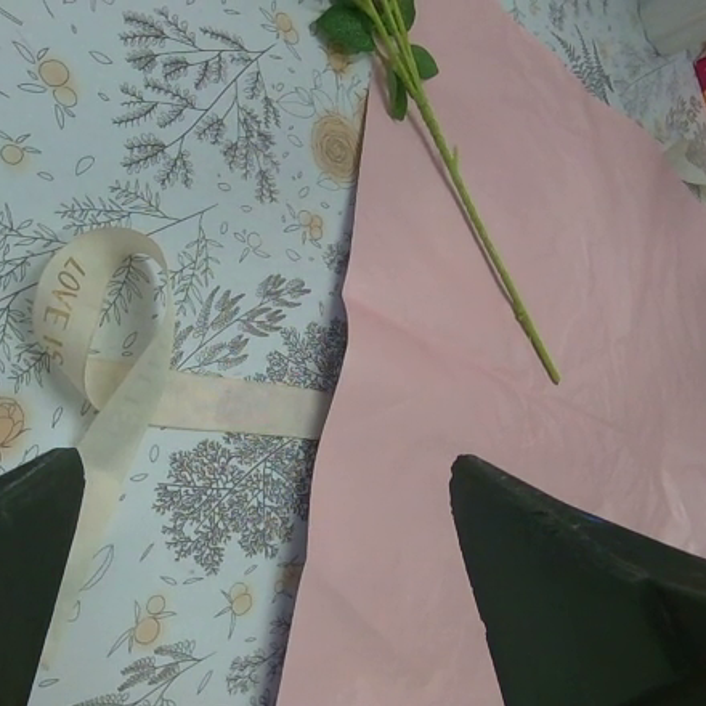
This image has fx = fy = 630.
Is the pointing axis of your fingers within 40 mm of the looped cream ribbon located at x=138, y=393? Format: JSON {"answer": false}
What's the lateral misalignment of the long green leafy stem relative to the jaws, in millimeters? Format: JSON Use signs: + is left. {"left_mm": -48}
Along the line the hand is pointing, how far ahead of the fingertips does the long green leafy stem lie, in millimeters? Format: JSON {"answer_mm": 305}
